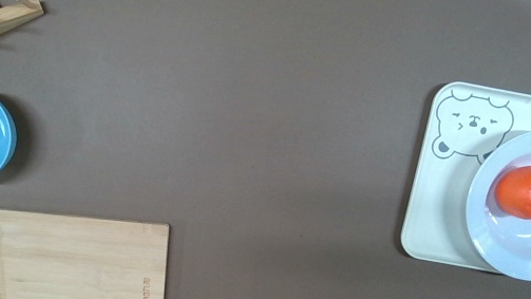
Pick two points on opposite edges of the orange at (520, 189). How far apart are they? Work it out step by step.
Real size ≈ 7.0 cm
Edge pixels: (520, 167), (520, 218)
Size in pixels = 218 − 167 = 51 px
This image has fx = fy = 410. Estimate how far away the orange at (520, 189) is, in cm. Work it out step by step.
Distance from the camera = focal length × real size / size in pixels = 410 × 7.0 / 51 = 56.3 cm
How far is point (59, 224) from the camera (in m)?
0.61
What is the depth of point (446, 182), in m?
0.61
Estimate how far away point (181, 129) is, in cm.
60.7
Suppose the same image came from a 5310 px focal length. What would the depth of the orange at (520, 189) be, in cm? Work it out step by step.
Distance from the camera = focal length × real size / size in pixels = 5310 × 7.0 / 51 = 728.8 cm
